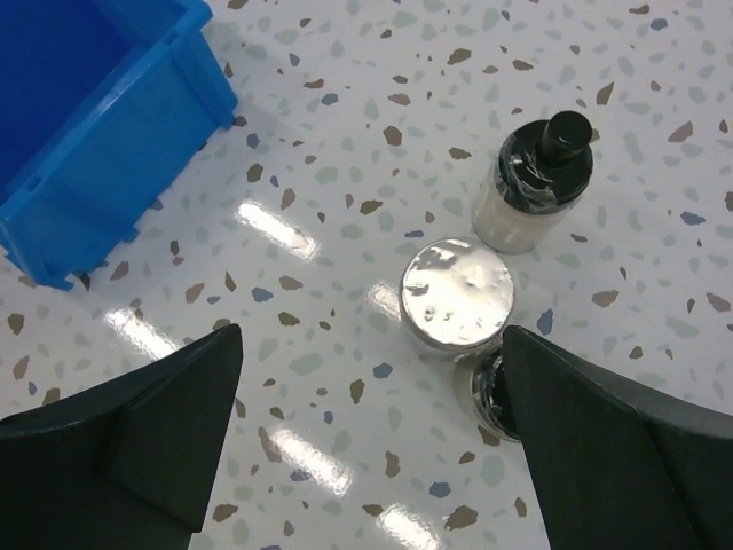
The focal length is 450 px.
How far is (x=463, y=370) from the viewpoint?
1.097 feet

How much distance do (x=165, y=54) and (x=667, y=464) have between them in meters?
0.362

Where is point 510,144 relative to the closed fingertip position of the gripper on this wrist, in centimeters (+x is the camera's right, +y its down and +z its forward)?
(8.6, -10.4, 13.3)

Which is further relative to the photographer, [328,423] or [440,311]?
[328,423]

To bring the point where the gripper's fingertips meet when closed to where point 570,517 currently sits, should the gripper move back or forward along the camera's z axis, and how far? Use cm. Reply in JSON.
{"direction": "back", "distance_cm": 5.4}

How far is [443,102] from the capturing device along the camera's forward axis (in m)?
0.413

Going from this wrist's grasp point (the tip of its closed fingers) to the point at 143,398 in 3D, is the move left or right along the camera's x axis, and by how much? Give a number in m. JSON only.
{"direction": "left", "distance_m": 0.045}

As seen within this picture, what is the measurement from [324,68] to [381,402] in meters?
0.313

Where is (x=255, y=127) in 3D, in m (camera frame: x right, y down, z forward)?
(-0.112, -0.144, 0.419)

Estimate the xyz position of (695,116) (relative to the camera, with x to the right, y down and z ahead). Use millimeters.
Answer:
(284, -147, 395)

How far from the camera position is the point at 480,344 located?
22.0cm

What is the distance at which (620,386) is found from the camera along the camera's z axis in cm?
9.1

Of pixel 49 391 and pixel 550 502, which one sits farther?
pixel 49 391

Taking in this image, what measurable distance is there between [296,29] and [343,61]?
0.200 feet

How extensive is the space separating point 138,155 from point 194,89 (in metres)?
0.069

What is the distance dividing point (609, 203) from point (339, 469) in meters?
0.315

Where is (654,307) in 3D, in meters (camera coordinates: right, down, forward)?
(0.227, 0.021, 0.363)

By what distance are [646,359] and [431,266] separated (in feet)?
0.777

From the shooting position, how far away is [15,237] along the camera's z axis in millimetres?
307

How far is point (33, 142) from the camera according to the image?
1.364 feet

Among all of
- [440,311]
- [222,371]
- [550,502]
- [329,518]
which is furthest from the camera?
[329,518]

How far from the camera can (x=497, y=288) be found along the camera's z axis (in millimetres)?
225

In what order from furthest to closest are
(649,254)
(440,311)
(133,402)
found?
(649,254), (440,311), (133,402)

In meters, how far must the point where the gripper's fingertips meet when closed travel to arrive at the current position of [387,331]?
0.225

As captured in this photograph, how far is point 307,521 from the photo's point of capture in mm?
346

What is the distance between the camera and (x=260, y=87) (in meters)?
0.428

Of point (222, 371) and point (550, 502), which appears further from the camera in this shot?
point (222, 371)
